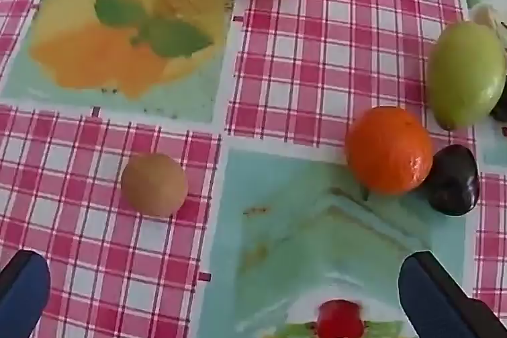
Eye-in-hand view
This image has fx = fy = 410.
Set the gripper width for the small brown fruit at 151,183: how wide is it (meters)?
Roughly 0.027 meters.

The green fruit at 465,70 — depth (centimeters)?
It's roughly 15.4 centimeters from the lens.

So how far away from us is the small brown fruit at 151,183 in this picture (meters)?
The small brown fruit at 151,183 sits about 0.160 meters away.

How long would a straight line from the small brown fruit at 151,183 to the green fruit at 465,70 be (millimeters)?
About 140 millimeters apart.

